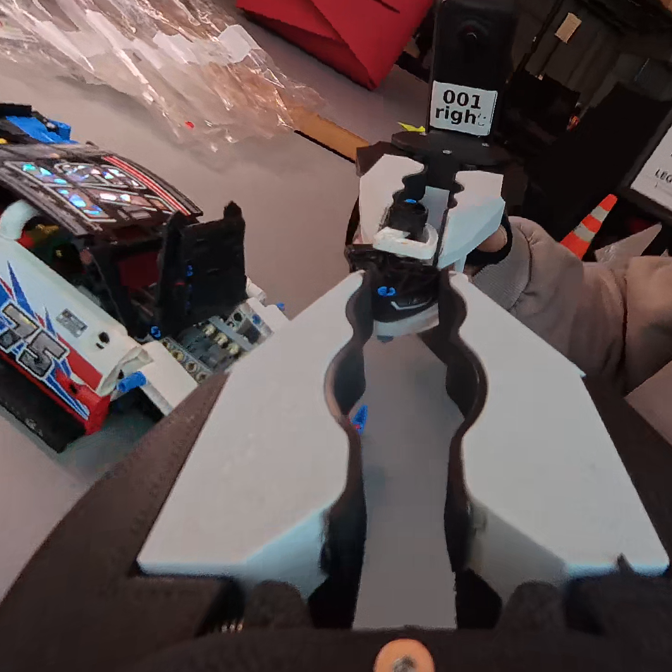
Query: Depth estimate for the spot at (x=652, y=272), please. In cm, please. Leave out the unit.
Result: 40.2
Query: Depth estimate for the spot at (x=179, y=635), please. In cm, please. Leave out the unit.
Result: 6.0
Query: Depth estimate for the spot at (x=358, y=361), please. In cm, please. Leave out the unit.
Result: 10.6
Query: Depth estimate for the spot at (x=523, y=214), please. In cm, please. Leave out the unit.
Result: 119.6
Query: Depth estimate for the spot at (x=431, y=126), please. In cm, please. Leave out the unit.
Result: 32.1
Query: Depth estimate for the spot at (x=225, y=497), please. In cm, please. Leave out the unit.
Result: 7.6
